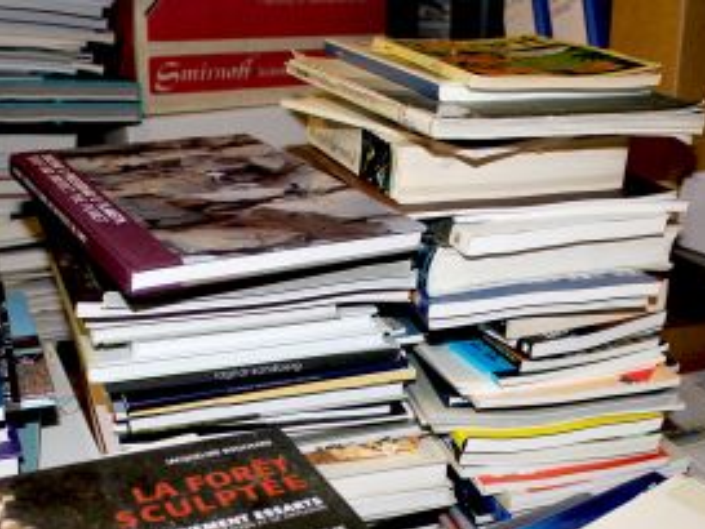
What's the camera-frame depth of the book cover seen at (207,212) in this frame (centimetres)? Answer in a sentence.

The z-distance from the camera to the book cover seen at (207,212) is 106.5 centimetres.

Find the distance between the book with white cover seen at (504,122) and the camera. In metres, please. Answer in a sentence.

The camera sees the book with white cover seen at (504,122) at a depth of 1.042 metres.

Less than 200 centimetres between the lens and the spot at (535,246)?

Yes

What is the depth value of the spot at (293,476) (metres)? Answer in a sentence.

The distance from the camera to the spot at (293,476) is 0.926 metres.

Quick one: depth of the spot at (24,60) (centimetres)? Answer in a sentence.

Relative to the camera, the spot at (24,60) sits at a depth of 142.9 centimetres.

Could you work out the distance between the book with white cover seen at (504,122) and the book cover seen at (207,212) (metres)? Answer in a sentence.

A string stretched from the book with white cover seen at (504,122) to the book cover seen at (207,212) would measure 0.221 metres.

